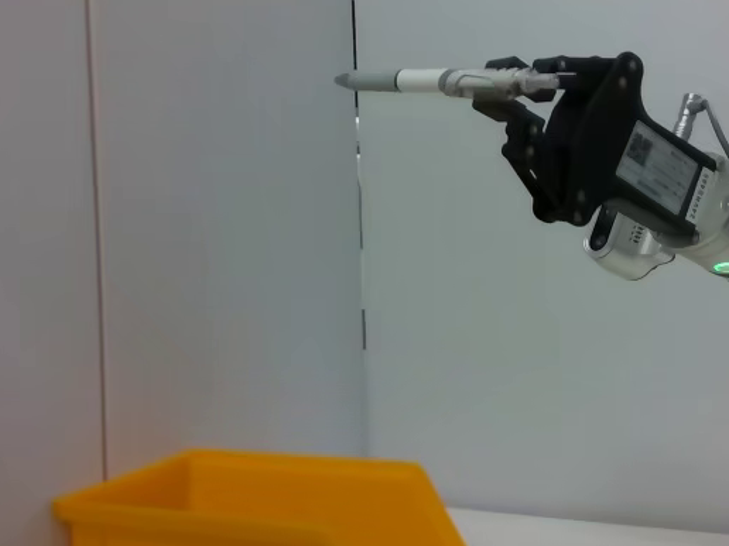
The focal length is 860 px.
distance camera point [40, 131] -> 516 millimetres
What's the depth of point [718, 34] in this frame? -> 784 millimetres
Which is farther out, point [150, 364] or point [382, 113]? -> point [382, 113]
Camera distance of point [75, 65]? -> 542 millimetres
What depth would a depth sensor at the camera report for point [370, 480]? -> 577 millimetres
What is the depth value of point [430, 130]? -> 887 millimetres
